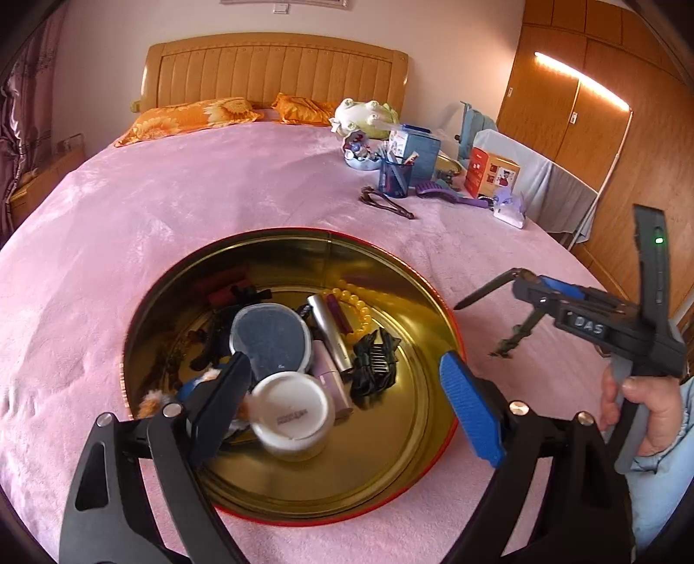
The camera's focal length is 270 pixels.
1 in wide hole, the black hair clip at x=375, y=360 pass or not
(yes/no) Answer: No.
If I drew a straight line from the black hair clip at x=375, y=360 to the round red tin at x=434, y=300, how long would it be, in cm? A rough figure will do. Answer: Approx. 8 cm.
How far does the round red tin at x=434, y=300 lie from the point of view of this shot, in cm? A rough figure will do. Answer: Approx. 23 cm.
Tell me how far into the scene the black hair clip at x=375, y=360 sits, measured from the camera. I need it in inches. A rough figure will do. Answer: Approx. 9 in.
